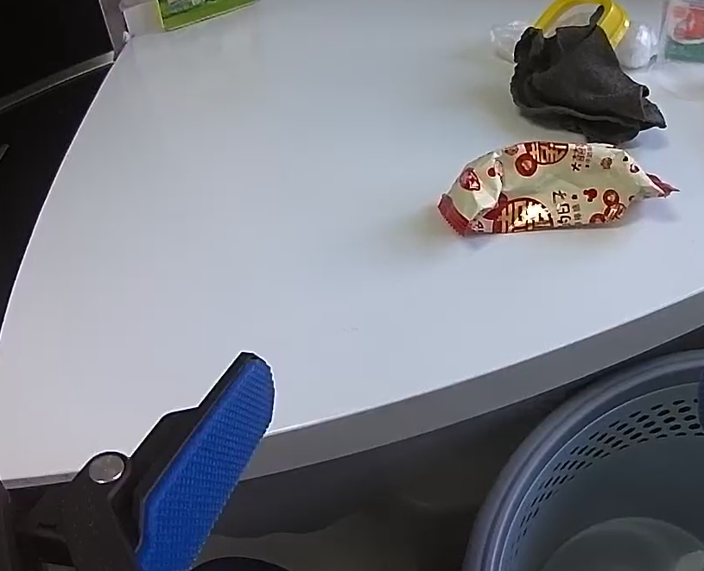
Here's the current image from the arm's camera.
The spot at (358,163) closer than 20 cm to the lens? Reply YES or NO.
NO
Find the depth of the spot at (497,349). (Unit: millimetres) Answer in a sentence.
Seen from the camera, the spot at (497,349) lies at a depth of 213 mm.
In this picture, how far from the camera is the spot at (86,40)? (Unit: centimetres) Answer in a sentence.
The spot at (86,40) has a depth from the camera of 54.0 cm.
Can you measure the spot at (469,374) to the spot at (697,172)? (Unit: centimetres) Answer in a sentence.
The Euclidean distance from the spot at (469,374) to the spot at (697,172) measures 19.1 cm.
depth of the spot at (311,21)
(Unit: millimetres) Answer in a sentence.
The spot at (311,21) has a depth from the camera of 511 mm.
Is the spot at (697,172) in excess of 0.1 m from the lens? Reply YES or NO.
YES
